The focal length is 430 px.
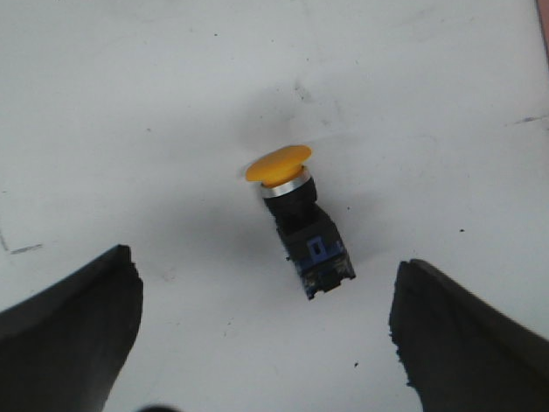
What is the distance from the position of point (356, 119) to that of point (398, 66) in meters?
0.041

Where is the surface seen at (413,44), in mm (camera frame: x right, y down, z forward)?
(83, -97, 255)

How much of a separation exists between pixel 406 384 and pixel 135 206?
0.662 ft

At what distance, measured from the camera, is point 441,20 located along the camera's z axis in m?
0.255

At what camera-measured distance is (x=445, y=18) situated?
25.5 centimetres

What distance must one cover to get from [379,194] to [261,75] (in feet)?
0.332

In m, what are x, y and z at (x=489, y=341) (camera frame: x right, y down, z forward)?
(0.038, 0.024, 0.077)

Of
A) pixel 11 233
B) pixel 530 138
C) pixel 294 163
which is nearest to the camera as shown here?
pixel 294 163

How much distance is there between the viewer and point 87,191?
0.244 metres

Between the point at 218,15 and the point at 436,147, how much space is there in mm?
152

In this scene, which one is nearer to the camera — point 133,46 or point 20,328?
point 20,328

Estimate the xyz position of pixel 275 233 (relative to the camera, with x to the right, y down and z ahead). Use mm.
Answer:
(1, 17, 260)

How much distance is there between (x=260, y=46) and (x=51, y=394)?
0.212 m

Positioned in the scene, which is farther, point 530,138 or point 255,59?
point 530,138

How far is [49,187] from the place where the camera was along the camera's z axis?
0.242m

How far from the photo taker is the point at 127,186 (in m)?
0.246

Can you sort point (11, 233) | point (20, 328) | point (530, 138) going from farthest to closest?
point (530, 138), point (11, 233), point (20, 328)

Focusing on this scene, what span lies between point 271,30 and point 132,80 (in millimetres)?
84

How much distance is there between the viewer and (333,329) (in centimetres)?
27.1

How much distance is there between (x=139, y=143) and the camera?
0.802 feet

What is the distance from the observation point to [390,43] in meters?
0.254

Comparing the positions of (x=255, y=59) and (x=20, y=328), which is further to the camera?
(x=255, y=59)

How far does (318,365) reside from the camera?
0.272m
